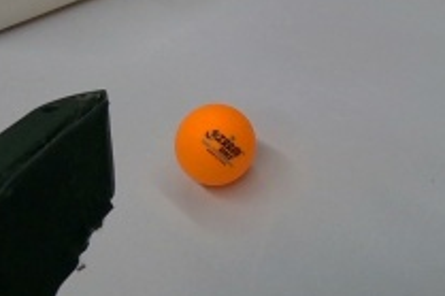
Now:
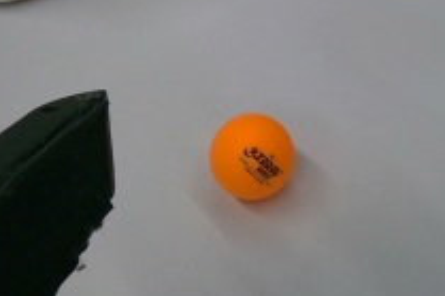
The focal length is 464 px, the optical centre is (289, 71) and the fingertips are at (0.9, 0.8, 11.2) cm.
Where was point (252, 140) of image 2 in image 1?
[214, 125]
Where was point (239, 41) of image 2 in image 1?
[202, 55]
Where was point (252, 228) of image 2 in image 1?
[218, 212]
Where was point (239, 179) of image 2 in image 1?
[202, 162]
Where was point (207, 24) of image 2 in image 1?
[171, 43]
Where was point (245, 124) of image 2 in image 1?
[208, 111]
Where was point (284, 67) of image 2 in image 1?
[246, 73]
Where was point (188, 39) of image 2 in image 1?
[153, 57]
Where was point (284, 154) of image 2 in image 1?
[245, 138]
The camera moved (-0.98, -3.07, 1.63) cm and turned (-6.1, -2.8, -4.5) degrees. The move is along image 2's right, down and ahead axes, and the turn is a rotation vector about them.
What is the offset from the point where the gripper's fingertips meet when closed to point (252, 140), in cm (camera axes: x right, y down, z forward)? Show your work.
Same point in image 1: (214, 125)
Lens distortion: small
With the camera's turn undone = (214, 125) rotated by (6.1, 2.8, 4.5) degrees = (235, 70)
Shift in y = 70 − 140 = -70 px
Pixels from centre = 70 − 71 = -1 px
Depth = (focal length × move down − pixels from centre × move ahead) / shift = (464 × (-3.07) − (-1) × 1.63) / (-70) = (-1424.48 − (-1.63)) / (-70) = -1422.85 / (-70) = 20.3 cm
Right of the camera = (x − centre x) × depth / focal length = (252 − 289) × 20.3 / 464 = -1.6 cm
Down from the camera = (y − centre y) × depth / focal length = (140 − 71) × 20.3 / 464 = 3.0 cm
From the fingertips = (right, down, depth) − fingertips = (-1.6, 3.0, 20.3) − (0.9, 0.8, 11.2) = (-2.5, 2.2, 9.1) cm
Between the fingers? no
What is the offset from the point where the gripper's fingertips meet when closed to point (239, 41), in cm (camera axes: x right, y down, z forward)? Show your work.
Same point in image 1: (202, 55)
Lens distortion: small
With the camera's turn undone = (202, 55) rotated by (6.1, 2.8, 4.5) degrees = (228, 0)
Shift in y = 0 − 41 = -41 px
Pixels from centre = 0 − 71 = -71 px
Depth = (focal length × move down − pixels from centre × move ahead) / shift = (464 × (-3.07) − (-71) × 1.63) / (-41) = (-1424.48 − (-115.73)) / (-41) = -1308.75 / (-41) = 31.9 cm
Right of the camera = (x − centre x) × depth / focal length = (239 − 289) × 31.9 / 464 = -3.4 cm
Down from the camera = (y − centre y) × depth / focal length = (41 − 71) × 31.9 / 464 = -2.1 cm
From the fingertips = (right, down, depth) − fingertips = (-3.4, -2.1, 31.9) − (0.9, 0.8, 11.2) = (-4.3, -2.9, 20.7) cm
Between the fingers? no
